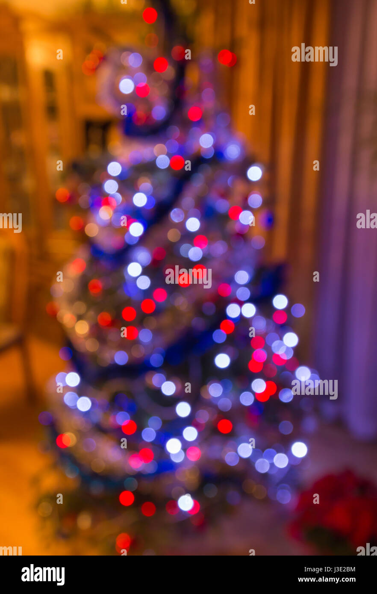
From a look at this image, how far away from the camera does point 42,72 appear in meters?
2.71

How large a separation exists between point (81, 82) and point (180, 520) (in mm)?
2388

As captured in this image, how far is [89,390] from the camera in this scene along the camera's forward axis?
1701 mm

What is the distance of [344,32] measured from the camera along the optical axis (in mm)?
1944

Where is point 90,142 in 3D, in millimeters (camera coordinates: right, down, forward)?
(-614, -974, 2758)

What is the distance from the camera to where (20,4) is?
264 cm

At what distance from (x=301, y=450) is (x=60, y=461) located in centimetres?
98

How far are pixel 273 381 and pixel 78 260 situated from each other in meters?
0.90

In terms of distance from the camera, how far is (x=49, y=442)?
1823 mm

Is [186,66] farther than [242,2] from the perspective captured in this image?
No

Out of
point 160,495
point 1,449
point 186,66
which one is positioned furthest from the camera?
point 1,449

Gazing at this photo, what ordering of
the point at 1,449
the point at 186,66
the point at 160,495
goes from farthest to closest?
the point at 1,449 → the point at 160,495 → the point at 186,66

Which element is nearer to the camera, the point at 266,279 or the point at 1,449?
the point at 266,279

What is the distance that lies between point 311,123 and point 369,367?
120 cm

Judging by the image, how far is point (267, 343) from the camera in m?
1.70

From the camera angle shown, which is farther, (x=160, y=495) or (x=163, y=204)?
(x=160, y=495)

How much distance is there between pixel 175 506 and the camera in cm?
176

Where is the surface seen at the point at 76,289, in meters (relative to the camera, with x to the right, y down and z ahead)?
(-0.43, -0.03, 1.68)

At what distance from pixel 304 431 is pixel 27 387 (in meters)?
1.56

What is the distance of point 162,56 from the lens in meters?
1.49

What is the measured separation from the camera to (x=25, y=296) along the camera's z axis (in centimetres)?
242

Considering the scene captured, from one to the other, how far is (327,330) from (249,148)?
1.01 m

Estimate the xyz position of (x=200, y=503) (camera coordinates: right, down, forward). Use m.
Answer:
(0.05, 0.83, 1.78)
